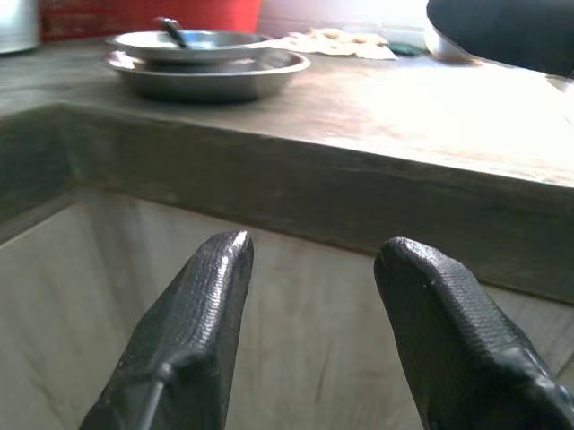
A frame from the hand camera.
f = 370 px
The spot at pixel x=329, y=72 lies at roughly 46.7 cm from the camera.
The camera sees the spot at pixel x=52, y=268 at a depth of 33.8 cm.
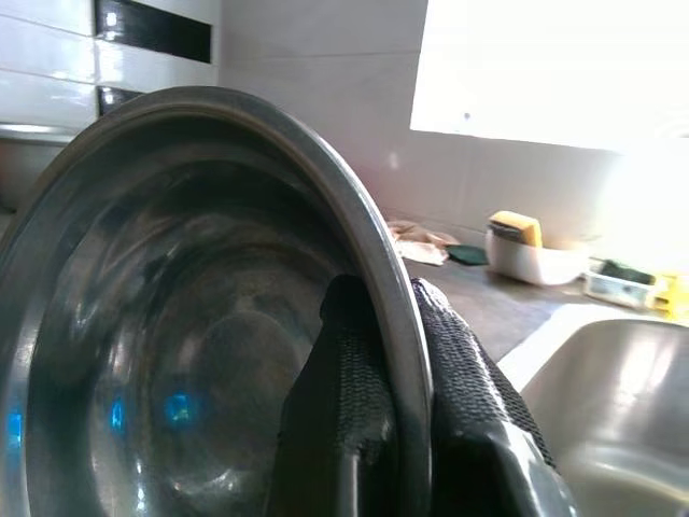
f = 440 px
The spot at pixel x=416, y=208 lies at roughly 85.1 cm from the camera.
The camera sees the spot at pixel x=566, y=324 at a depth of 47.9 cm.
